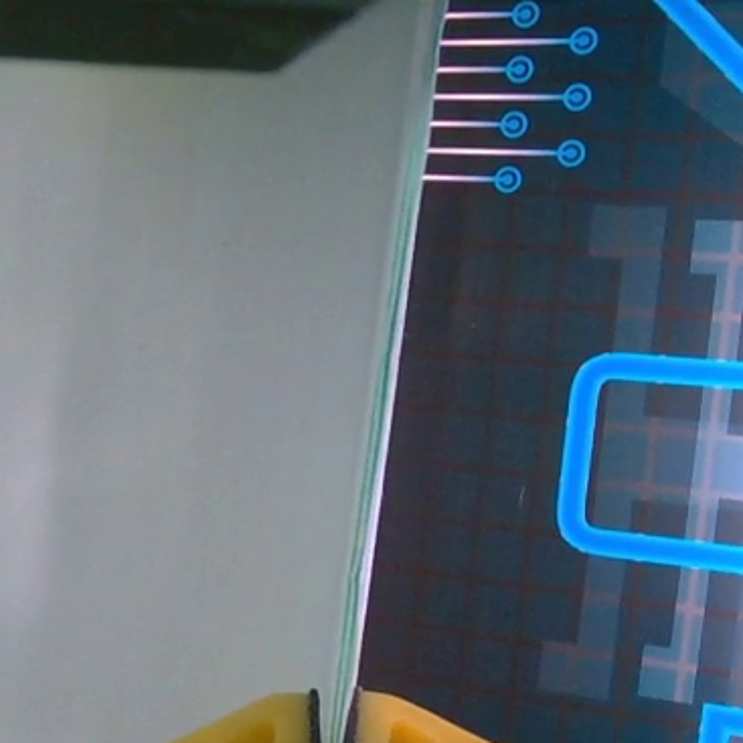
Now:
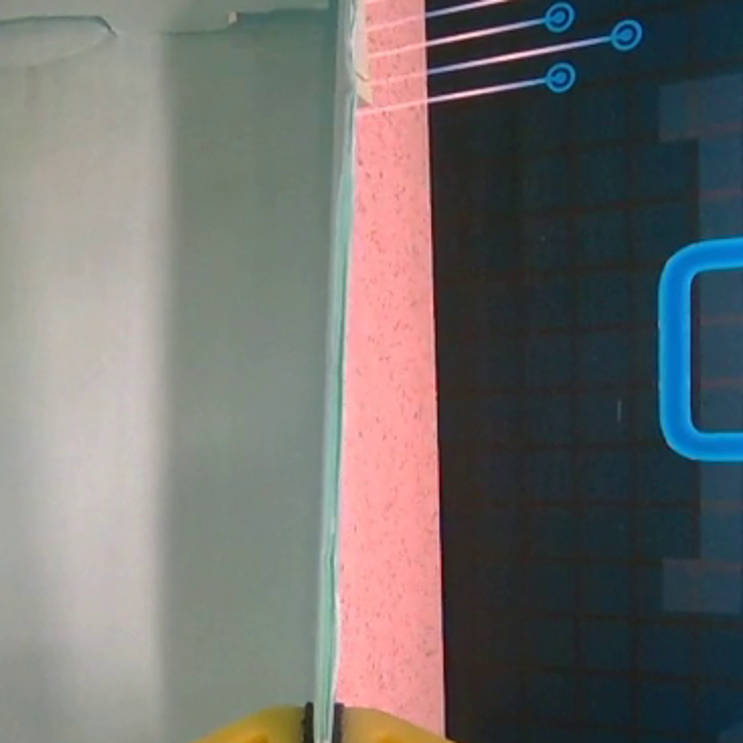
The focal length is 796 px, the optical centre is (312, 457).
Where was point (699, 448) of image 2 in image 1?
[588, 542]
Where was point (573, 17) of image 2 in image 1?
[526, 127]
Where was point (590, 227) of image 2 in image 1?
[516, 322]
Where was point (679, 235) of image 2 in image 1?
[594, 344]
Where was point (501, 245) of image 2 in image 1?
[432, 325]
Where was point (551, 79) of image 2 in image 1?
[499, 180]
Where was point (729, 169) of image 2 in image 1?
[646, 291]
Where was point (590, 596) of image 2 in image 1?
[472, 668]
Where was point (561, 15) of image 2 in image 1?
[516, 123]
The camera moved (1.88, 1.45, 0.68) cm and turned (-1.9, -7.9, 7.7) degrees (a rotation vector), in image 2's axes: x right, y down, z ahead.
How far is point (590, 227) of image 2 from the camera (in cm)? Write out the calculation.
Match in image 1: (516, 322)
Lens distortion: small
Without the rotation = (516, 322) rotated by (1.9, 7.9, -7.7) degrees = (616, 253)
Disparity in x = 616 − 590 = 26 px
Pixels from centre = 616 − 312 = 304 px
Depth = (focal length × move right − pixels from centre × move ahead) ÷ disparity = (796 × 1.88 − 304 × 0.68) ÷ 26 = (1496.48 − 206.72) ÷ 26 = 1289.76 ÷ 26 = 49.6 cm
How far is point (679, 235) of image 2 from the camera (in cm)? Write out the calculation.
Match in image 1: (594, 344)
Lens distortion: small
Without the rotation = (594, 344) rotated by (1.9, 7.9, -7.7) degrees = (705, 262)
Disparity in y = 262 − 235 = 27 px
Pixels from centre = 262 − 457 = -195 px
Depth = (focal length × move down − pixels from centre × move ahead) ÷ disparity = (796 × 1.45 − (-195) × 0.68) ÷ 27 = (1154.2 − (-132.6)) ÷ 27 = 1286.8 ÷ 27 = 47.7 cm
